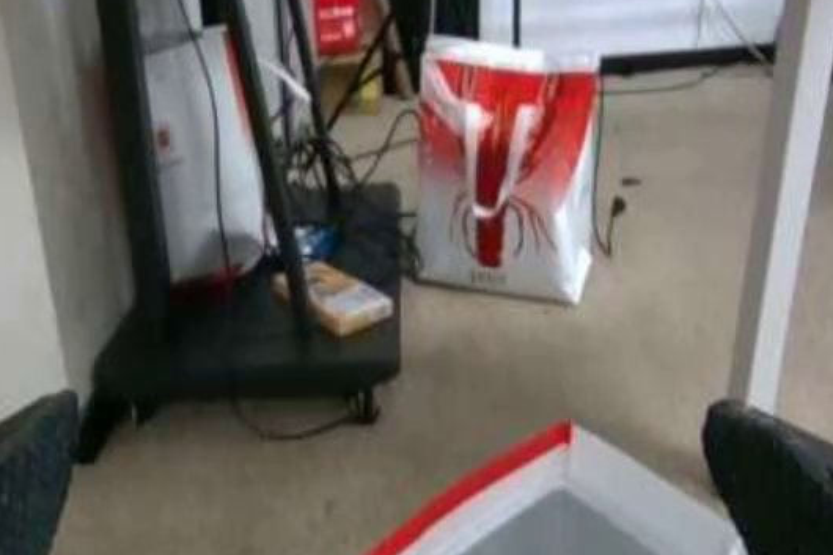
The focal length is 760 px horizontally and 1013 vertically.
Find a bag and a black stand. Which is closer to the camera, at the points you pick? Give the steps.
Bag: at (506, 115), depth ≈ 116.2 cm
Black stand: at (228, 343), depth ≈ 102.6 cm
Comparison: 102.6 < 116.2
Closer: black stand
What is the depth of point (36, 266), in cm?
89.2
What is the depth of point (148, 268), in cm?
100.0
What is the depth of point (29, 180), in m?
0.857
